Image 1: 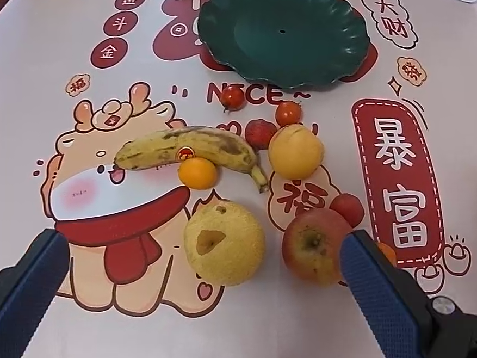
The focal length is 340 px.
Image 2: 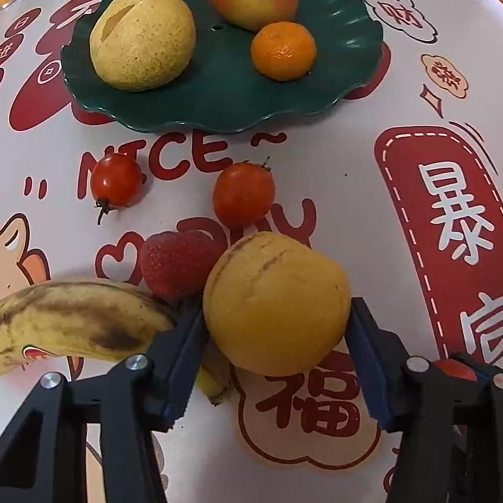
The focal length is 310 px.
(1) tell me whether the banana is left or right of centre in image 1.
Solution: left
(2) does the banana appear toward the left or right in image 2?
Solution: left
